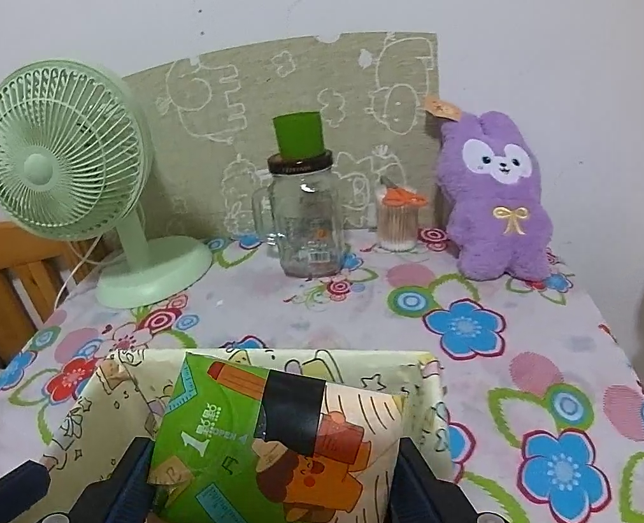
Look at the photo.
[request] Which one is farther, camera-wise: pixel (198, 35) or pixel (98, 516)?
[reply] pixel (198, 35)
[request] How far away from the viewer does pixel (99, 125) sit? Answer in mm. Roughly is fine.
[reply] 321
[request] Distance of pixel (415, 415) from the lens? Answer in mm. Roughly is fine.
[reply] 188
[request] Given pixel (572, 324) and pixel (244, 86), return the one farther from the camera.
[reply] pixel (244, 86)
